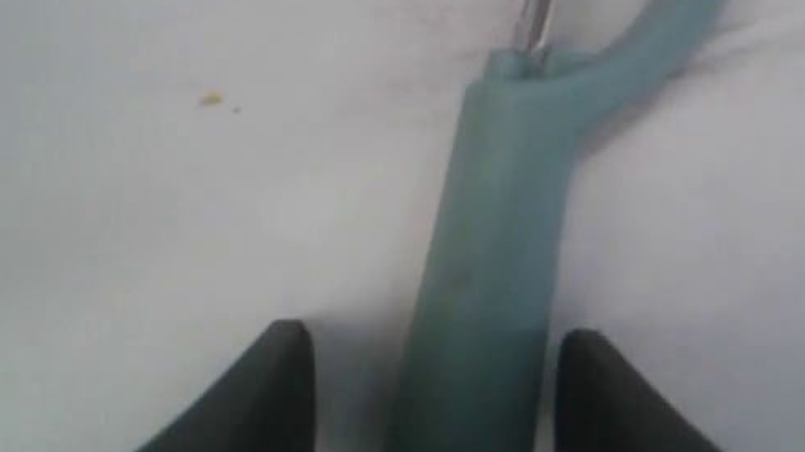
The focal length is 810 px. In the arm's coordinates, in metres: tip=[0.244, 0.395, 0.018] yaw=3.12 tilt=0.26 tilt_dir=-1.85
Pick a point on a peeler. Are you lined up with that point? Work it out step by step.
Peeler: at (492, 231)
Spot straight below the gripper: (448, 408)
Gap right in the image ≈ 0.005 m
Gap up in the image ≈ 0.026 m
Image right, in the arm's axes = (cos(yaw), sin(yaw)) = (cos(3.12), sin(3.12)) = (-1.000, 0.022)
Image up, in the arm's axes = (-sin(yaw), cos(yaw)) = (-0.022, -1.000)
Move = gap right × image right + gap up × image up = 0.005 × (-1.000, 0.022) + 0.026 × (-0.022, -1.000) = (-0.006, -0.026) m
New position = tip + move = (0.244, 0.395) + (-0.006, -0.026) = (0.238, 0.369) m
Length of the move = √((-0.006)² + (-0.026)²) = 0.027 m
Lined up (within 0.02 m)? 0.027 ≥ 0.02, so no
